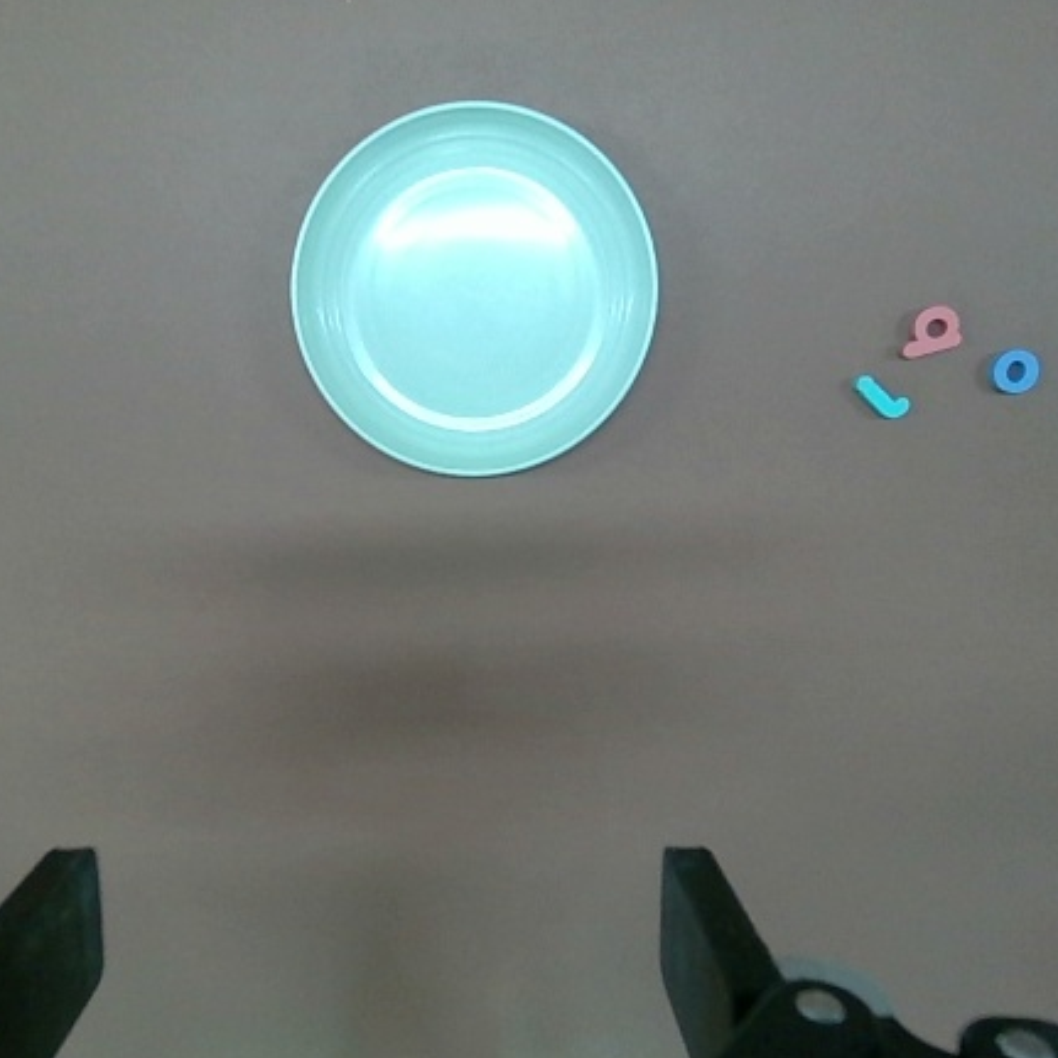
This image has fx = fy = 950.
The estimated width of the green plate is 196 mm.
The estimated depth of the green plate from the camera is 529 mm.
